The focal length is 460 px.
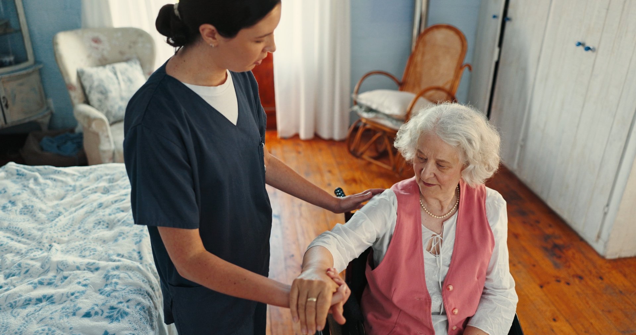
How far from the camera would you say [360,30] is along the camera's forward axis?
4.19 m

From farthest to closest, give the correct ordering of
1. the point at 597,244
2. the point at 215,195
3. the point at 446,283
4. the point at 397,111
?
the point at 397,111, the point at 597,244, the point at 446,283, the point at 215,195

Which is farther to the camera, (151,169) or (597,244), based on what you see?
(597,244)

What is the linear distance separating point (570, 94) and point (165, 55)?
316cm

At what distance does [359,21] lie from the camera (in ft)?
13.6

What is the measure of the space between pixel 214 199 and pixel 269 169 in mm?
357

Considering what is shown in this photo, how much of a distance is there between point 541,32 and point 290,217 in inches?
82.6

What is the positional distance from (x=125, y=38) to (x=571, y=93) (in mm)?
3186

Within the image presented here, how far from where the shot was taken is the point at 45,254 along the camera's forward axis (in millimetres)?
1593

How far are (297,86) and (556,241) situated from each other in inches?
97.6

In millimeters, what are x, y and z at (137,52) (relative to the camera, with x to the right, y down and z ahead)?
(-1414, -902, 3627)

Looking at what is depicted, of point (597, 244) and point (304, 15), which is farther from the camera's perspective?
point (304, 15)

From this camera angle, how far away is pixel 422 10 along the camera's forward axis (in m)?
3.97

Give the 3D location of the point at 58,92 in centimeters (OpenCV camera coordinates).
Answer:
(-228, -66, 406)

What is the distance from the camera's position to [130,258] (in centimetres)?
161

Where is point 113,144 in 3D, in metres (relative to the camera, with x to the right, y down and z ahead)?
(-1.37, -0.15, 3.09)

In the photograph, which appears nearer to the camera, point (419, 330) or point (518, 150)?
point (419, 330)

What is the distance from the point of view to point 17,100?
11.9 feet

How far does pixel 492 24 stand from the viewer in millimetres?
3836

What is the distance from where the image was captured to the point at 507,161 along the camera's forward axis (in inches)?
143

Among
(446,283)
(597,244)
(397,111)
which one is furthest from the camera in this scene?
(397,111)

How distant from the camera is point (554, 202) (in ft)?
10.0

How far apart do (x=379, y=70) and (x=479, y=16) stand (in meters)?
1.00
